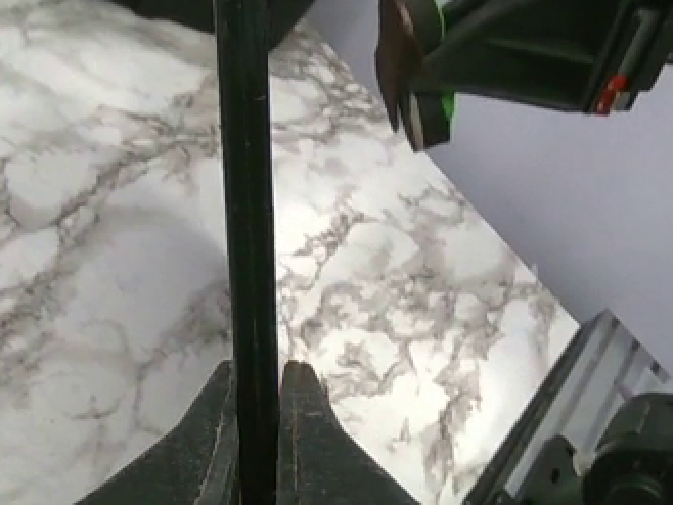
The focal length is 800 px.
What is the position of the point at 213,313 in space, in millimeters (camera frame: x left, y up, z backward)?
(79, -40, -511)

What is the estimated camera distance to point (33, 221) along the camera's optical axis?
18.48 inches

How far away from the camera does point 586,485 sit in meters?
0.50

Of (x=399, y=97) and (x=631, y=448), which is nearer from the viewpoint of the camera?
(x=399, y=97)

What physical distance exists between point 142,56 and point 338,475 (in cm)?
57.9

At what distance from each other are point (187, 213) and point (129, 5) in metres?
0.21

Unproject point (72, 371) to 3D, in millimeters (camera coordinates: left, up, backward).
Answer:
(143, -64, -426)

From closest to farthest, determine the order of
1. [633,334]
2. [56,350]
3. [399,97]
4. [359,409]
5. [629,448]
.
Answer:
[399,97]
[56,350]
[629,448]
[359,409]
[633,334]

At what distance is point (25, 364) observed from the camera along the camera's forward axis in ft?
1.35

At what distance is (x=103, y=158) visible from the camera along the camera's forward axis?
532mm

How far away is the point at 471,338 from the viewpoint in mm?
660

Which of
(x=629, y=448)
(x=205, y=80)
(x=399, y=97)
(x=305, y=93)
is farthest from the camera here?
(x=305, y=93)

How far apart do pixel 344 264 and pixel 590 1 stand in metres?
0.33

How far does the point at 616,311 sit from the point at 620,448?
34.5 cm

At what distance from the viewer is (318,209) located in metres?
0.64

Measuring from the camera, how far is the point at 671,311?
77.2 centimetres

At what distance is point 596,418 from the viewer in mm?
691

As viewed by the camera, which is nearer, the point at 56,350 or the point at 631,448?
the point at 56,350

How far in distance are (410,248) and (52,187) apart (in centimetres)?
30.7

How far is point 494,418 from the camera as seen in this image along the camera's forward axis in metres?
0.61

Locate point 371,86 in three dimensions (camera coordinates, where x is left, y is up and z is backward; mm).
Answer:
(-34, 163, -803)

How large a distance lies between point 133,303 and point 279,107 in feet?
0.90

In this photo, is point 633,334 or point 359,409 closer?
point 359,409
